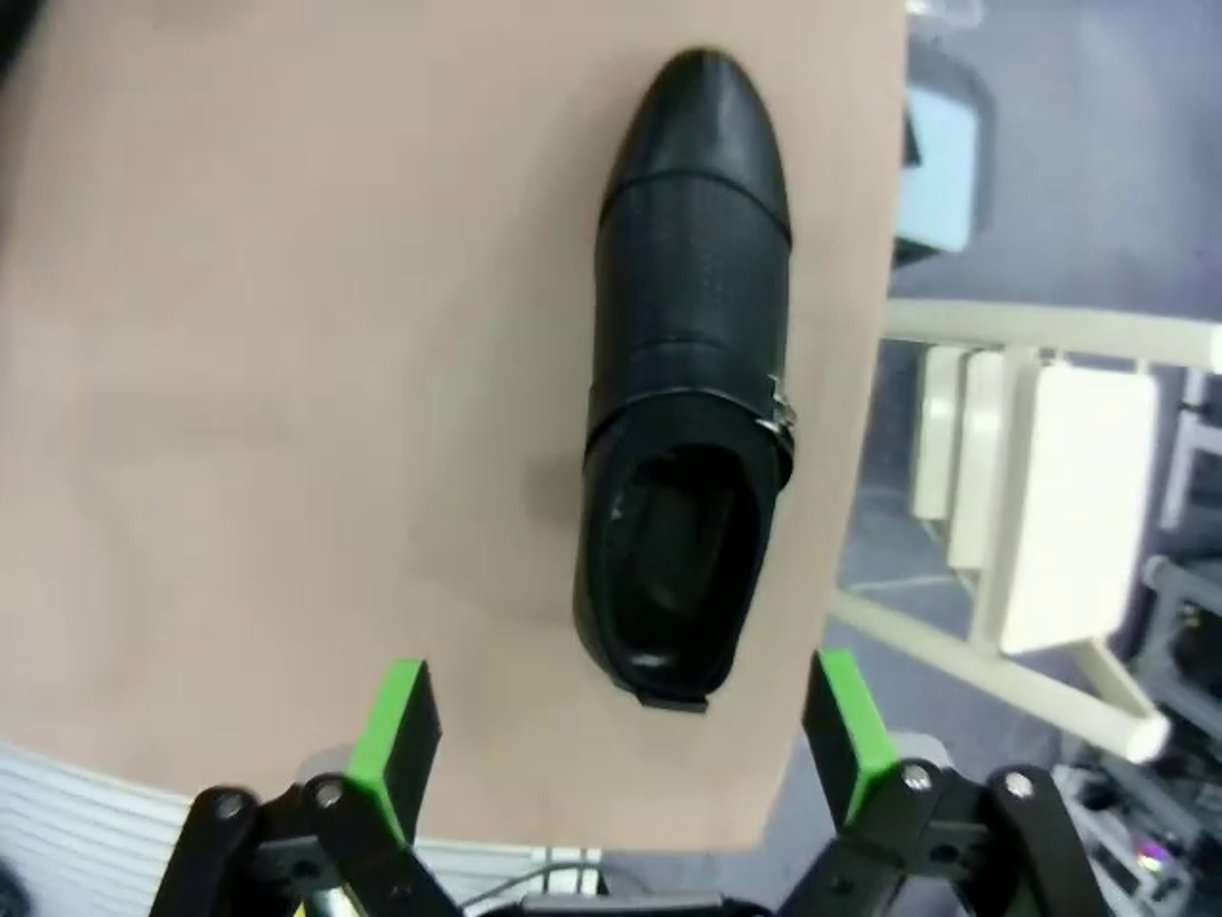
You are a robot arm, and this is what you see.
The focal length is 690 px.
Q1. What width must the gripper clear to close on the shoe? Give it in inches.
A1. 2.8

Q2. Can you tell how far the shoe is from the camera? Give it in inches.
A2. 9.1

